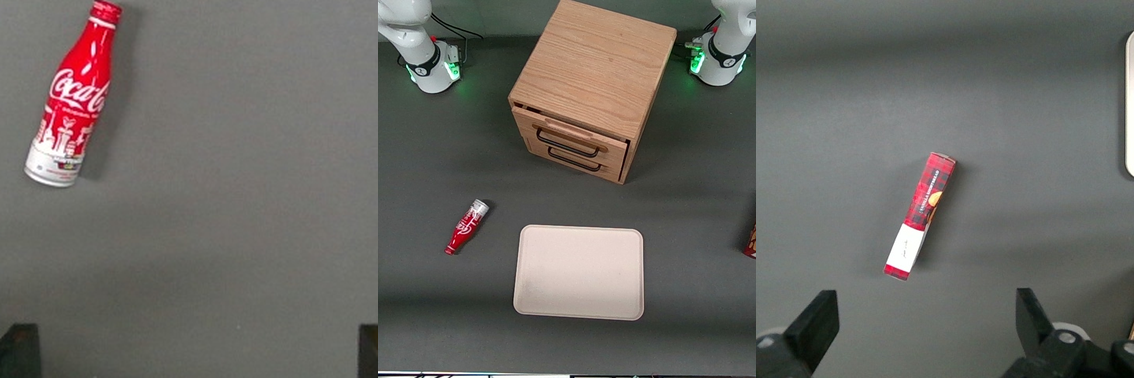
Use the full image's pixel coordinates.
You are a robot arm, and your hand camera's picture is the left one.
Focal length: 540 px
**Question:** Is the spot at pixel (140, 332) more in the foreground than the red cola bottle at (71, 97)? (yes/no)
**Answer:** No.

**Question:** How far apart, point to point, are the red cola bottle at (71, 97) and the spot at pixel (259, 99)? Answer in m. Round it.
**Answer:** Around 0.19m.

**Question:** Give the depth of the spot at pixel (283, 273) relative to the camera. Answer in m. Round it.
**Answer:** Around 0.62m.

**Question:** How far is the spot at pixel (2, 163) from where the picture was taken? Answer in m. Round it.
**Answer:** Around 0.60m.

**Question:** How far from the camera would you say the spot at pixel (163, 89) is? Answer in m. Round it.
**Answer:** Around 0.57m.

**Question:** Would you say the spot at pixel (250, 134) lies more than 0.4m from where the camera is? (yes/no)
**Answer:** Yes.

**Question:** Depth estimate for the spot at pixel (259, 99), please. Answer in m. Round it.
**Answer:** Around 0.56m.

